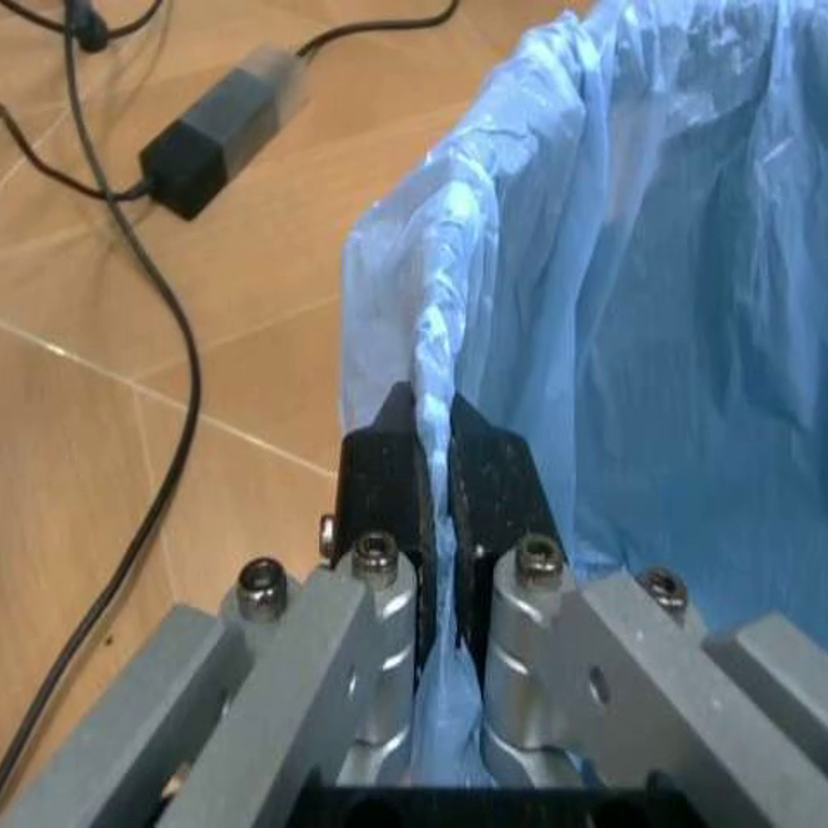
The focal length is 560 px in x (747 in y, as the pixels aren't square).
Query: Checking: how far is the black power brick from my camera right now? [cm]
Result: 47.7
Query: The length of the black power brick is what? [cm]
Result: 18.5
